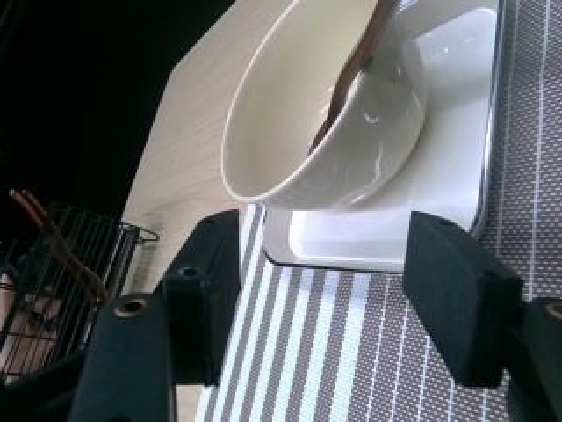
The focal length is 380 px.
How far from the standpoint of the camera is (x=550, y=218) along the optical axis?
136 mm

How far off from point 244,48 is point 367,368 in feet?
1.358

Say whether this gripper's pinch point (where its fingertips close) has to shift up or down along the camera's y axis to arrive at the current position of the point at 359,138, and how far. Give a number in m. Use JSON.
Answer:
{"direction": "up", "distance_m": 0.036}

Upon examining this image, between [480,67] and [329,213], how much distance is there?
0.363 feet

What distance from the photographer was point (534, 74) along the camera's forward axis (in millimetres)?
158

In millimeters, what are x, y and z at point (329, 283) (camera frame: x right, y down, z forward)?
(28, 42, 219)

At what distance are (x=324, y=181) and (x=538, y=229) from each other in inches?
3.25

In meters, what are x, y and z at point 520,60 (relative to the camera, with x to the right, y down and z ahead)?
(0.106, -0.067, 0.166)

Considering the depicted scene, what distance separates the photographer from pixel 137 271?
1.764ft

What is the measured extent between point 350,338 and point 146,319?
0.150 metres

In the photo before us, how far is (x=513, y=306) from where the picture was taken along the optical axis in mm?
69

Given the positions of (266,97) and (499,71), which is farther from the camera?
(266,97)

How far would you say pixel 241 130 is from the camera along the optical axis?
0.773 feet

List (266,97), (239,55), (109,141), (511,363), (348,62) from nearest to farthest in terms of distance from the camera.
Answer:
(511,363), (348,62), (266,97), (239,55), (109,141)

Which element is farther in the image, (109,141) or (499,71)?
(109,141)

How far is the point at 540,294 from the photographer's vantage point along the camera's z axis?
0.131 meters

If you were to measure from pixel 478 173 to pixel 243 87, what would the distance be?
145 mm

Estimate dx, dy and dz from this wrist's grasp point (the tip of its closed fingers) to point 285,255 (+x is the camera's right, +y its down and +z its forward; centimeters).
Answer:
(-0.7, 2.2, 13.3)

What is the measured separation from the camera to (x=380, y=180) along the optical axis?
183 mm

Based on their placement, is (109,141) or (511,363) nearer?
(511,363)

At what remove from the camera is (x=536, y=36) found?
16.4cm

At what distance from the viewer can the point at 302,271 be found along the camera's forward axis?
243 millimetres

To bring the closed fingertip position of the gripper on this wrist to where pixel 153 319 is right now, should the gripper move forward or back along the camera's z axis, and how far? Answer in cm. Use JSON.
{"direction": "back", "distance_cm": 4.9}

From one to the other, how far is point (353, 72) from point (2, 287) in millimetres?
587

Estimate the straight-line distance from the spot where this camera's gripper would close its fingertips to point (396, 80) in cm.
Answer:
8.1

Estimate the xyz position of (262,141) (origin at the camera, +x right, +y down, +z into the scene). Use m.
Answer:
(-0.011, -0.043, 0.238)

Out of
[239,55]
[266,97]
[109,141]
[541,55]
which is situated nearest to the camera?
[541,55]
